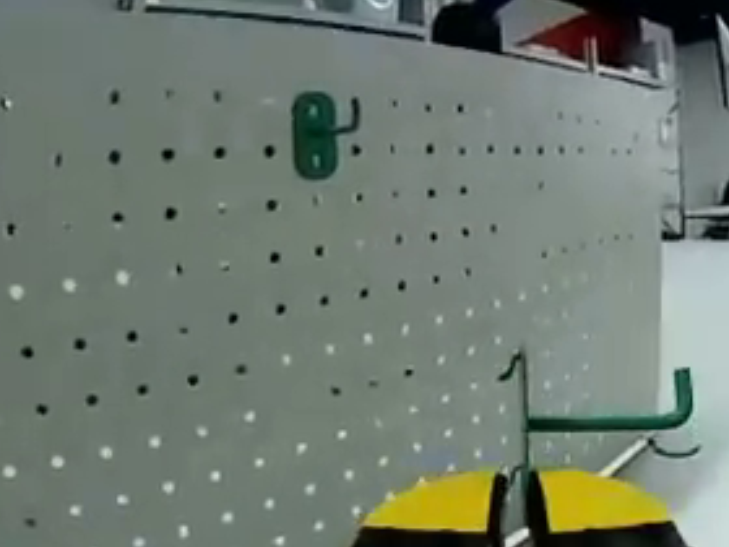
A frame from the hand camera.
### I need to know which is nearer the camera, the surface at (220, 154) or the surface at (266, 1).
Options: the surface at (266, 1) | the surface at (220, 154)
the surface at (220, 154)

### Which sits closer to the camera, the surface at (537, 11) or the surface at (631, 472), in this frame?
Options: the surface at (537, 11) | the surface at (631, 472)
the surface at (631, 472)

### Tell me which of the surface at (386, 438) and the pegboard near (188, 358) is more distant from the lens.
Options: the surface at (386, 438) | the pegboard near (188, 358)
the surface at (386, 438)

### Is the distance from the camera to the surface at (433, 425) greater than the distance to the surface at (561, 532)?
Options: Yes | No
Yes

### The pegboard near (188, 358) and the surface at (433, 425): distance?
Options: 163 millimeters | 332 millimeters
163 millimeters

